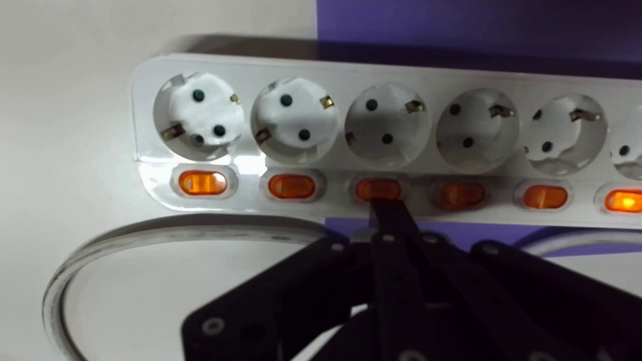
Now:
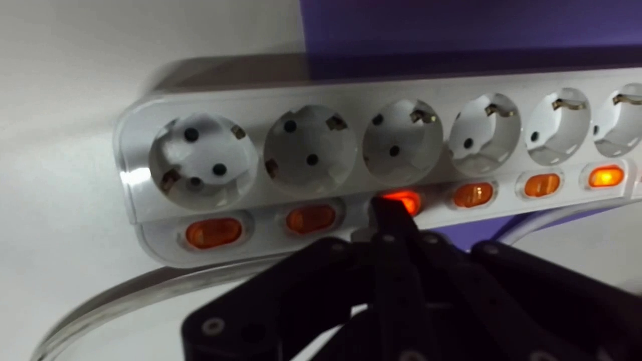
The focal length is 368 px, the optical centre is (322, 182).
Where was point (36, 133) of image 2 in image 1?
[84, 81]
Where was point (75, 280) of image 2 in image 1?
[98, 212]
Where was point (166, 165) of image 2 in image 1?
[173, 119]
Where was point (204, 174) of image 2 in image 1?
[206, 133]
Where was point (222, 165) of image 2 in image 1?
[222, 127]
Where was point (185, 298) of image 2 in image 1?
[181, 244]
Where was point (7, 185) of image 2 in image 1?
[58, 121]
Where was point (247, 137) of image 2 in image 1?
[240, 101]
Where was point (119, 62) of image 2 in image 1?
[154, 30]
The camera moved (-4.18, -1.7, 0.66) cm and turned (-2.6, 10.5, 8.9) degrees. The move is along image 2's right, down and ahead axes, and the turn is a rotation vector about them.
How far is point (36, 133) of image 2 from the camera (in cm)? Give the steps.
In image 1: (84, 81)
Lens distortion: small
Corrected for the turn = (84, 81) rotated by (2.6, -10.5, -8.9) degrees = (-47, 96)
Parallax in x = -47 − 36 = -83 px
Pixels from centre = -47 − 322 = -369 px
Depth = (focal length × move right − pixels from centre × move ahead) ÷ parallax = (368 × (-4.18) − (-369) × 0.66) ÷ (-83) = (-1538.24 − (-243.54)) ÷ (-83) = -1294.7 ÷ (-83) = 15.6 cm
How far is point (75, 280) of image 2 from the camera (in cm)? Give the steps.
In image 1: (98, 212)
Lens distortion: small
Corrected for the turn = (98, 212) rotated by (2.6, -10.5, -8.9) degrees = (2, 243)
Parallax in x = 2 − 75 = -73 px
Pixels from centre = 2 − 322 = -320 px
Depth = (focal length × move right − pixels from centre × move ahead) ÷ parallax = (368 × (-4.18) − (-320) × 0.66) ÷ (-73) = (-1538.24 − (-211.2)) ÷ (-73) = -1327.04 ÷ (-73) = 18.2 cm
